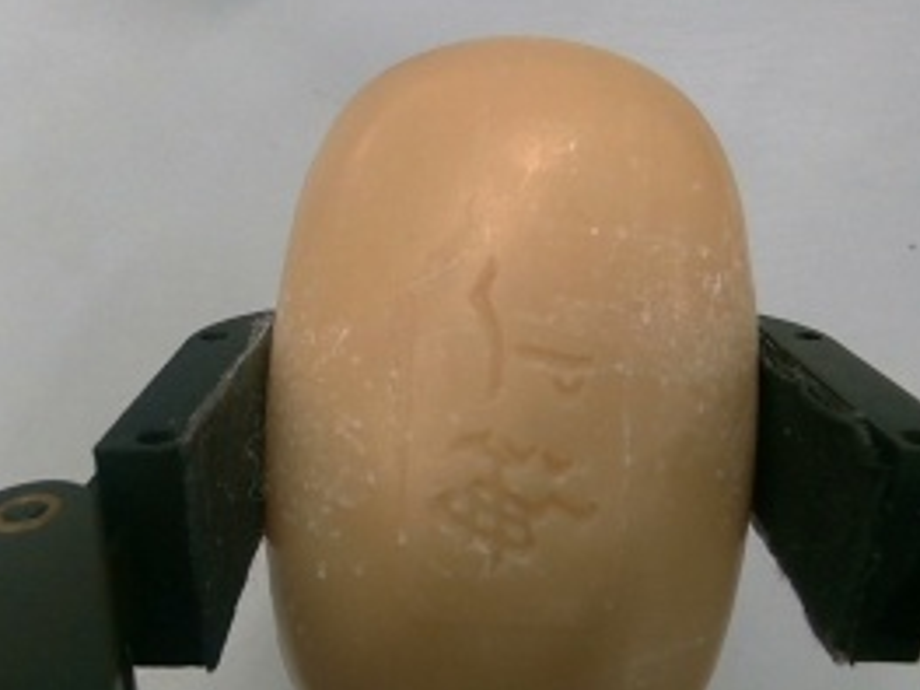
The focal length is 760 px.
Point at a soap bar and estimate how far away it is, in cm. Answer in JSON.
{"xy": [512, 376], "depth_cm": 7.9}
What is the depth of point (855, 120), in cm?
18.0
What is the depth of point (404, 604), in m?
0.08
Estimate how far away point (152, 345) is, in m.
0.17
